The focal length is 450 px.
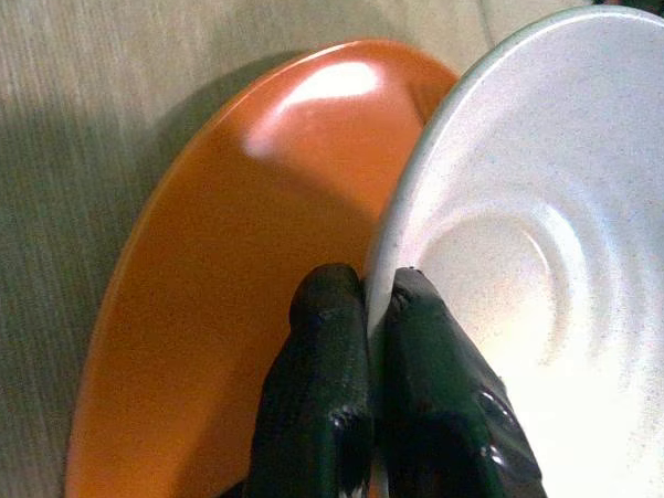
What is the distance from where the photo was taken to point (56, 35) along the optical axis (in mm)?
120

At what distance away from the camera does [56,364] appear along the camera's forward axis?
104mm

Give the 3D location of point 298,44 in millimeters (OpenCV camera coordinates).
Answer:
(-13, -80, 178)

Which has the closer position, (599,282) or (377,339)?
(377,339)

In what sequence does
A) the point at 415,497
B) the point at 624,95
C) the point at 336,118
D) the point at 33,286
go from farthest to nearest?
the point at 336,118 → the point at 624,95 → the point at 33,286 → the point at 415,497

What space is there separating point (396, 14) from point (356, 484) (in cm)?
22.0

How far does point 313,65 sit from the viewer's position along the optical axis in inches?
6.40

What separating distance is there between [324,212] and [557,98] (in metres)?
0.078

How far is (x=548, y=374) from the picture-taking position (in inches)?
6.10

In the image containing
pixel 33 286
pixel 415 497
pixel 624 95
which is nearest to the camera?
pixel 415 497

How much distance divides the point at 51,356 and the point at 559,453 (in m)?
0.154

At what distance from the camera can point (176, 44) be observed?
14.4 cm

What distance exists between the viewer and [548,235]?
0.151 meters

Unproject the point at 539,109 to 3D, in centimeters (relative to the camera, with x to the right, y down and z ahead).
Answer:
(5.7, -3.8, 12.6)

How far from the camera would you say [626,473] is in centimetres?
15.1

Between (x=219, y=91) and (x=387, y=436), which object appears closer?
(x=387, y=436)

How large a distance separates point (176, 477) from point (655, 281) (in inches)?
6.49

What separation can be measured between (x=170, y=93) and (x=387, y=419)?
0.118m

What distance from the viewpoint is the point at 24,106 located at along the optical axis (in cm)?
11.2

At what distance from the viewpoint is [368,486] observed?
0.065m

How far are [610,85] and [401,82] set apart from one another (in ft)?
0.291

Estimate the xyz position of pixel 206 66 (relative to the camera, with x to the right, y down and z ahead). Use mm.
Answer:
(-42, -60, 150)

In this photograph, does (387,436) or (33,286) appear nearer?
(387,436)
